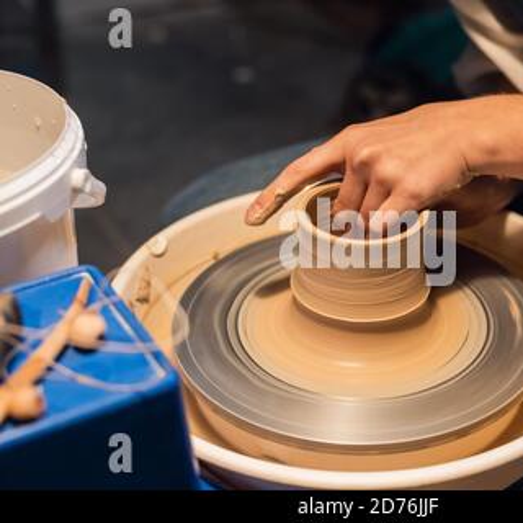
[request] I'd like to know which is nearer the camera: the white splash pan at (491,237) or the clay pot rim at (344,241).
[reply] the clay pot rim
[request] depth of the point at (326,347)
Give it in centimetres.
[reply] 113.1 cm
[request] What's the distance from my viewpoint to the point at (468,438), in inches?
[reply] 42.8 in
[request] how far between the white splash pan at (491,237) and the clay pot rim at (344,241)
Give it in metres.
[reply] 0.256 m
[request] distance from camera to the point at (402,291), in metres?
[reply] 1.125 m
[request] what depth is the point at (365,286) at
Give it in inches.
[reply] 43.6 in
